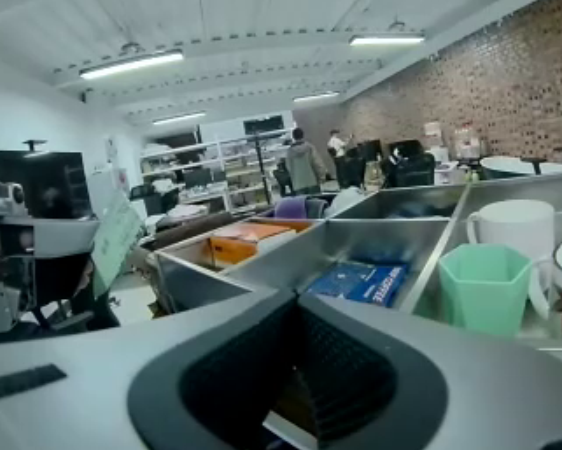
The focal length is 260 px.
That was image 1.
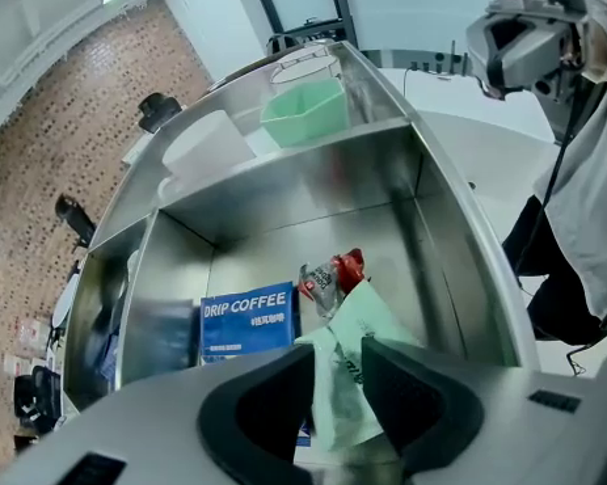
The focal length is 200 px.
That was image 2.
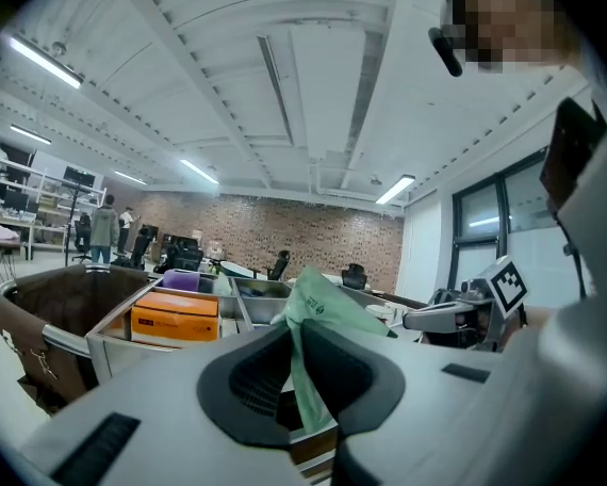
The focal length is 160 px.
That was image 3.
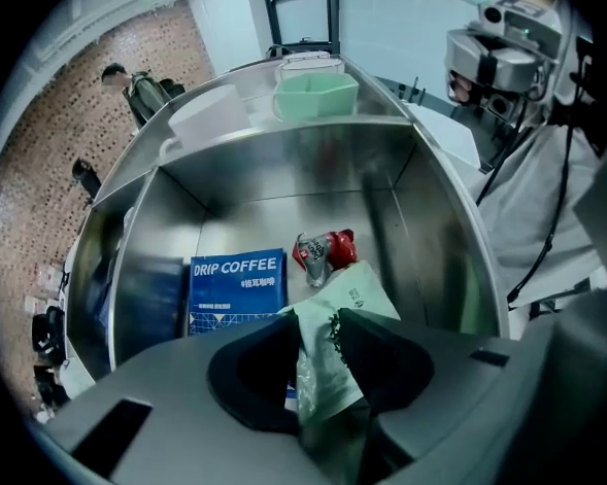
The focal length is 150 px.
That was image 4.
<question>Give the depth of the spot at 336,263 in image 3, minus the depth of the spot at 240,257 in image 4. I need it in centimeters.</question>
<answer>354cm</answer>
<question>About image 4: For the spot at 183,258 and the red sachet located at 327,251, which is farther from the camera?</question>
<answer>the spot at 183,258</answer>
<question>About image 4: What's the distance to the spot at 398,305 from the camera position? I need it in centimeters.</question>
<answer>11cm</answer>
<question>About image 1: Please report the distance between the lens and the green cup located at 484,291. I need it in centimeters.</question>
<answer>15cm</answer>
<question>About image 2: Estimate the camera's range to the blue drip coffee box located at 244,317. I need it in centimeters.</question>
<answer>16cm</answer>
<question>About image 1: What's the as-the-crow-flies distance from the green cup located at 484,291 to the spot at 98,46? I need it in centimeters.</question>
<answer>368cm</answer>
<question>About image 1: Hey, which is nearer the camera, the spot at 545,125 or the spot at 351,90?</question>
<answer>the spot at 545,125</answer>
